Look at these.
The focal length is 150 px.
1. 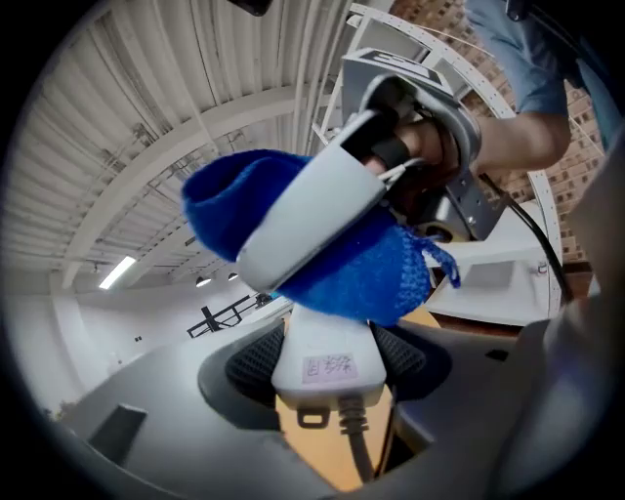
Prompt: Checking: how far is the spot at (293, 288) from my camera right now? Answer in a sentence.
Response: Judging by eye, the spot at (293, 288) is 0.08 metres from the camera.

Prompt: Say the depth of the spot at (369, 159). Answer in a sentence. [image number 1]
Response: The distance from the camera to the spot at (369, 159) is 0.06 metres.

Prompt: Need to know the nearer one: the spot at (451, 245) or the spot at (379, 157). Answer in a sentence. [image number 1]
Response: Between the spot at (379, 157) and the spot at (451, 245), the nearer to the camera turns out to be the spot at (379, 157).

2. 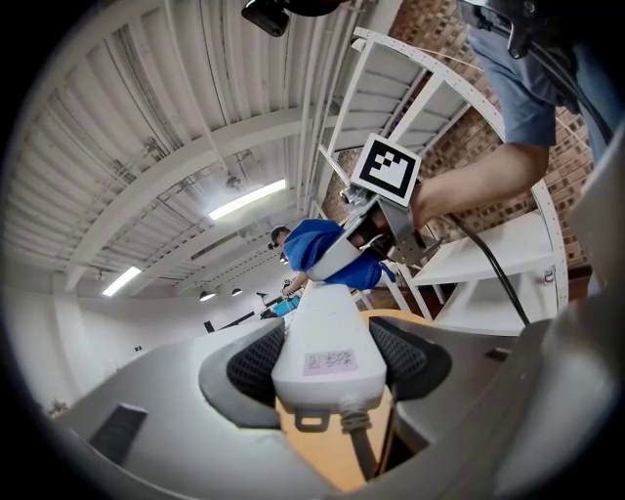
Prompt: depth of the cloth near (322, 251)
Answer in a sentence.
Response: The photo places the cloth near (322, 251) at a depth of 0.18 metres.

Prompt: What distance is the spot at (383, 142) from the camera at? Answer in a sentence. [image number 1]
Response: Measured from the camera, the spot at (383, 142) is 0.06 metres away.

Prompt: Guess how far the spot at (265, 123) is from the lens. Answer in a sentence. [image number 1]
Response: Seen from the camera, the spot at (265, 123) lies at a depth of 1.62 metres.

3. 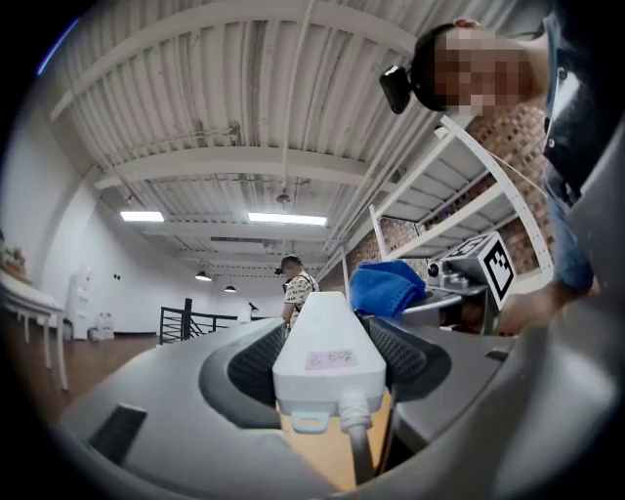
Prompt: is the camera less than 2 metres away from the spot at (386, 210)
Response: yes

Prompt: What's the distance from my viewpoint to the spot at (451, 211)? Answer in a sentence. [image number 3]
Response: From where the picture was taken, the spot at (451, 211) is about 1.10 metres away.

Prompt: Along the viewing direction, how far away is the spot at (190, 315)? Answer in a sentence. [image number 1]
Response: The distance from the camera to the spot at (190, 315) is 3.37 metres.

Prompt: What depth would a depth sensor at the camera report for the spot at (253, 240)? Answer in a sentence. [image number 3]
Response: From where the picture was taken, the spot at (253, 240) is about 3.29 metres away.

